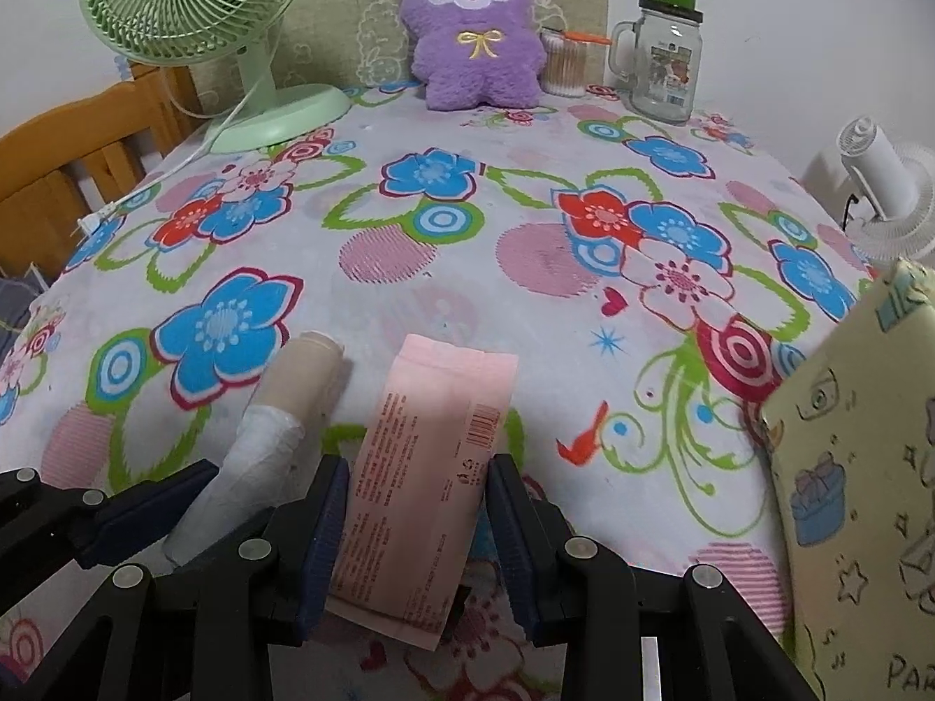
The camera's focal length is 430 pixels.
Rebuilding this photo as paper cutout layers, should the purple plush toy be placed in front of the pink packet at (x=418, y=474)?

No

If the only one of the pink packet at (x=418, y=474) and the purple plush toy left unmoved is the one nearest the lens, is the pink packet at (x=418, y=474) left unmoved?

Yes

